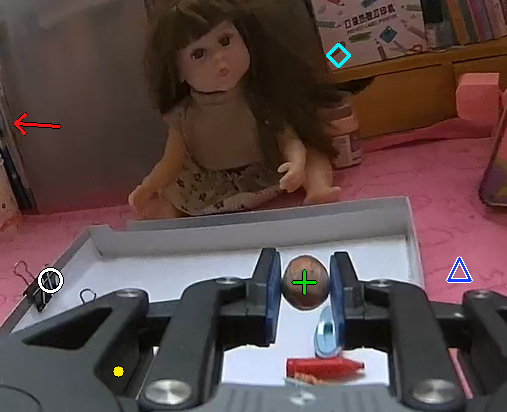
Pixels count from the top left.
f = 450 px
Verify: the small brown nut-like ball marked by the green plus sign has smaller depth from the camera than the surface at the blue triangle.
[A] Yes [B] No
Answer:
A
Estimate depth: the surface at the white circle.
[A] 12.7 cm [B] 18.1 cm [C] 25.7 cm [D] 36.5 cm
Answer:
D
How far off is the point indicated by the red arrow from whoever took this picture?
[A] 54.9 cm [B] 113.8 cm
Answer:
A
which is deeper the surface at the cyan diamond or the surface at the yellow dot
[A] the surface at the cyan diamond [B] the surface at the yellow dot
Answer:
A
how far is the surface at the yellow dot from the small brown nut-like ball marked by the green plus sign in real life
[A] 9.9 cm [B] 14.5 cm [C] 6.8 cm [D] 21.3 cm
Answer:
C
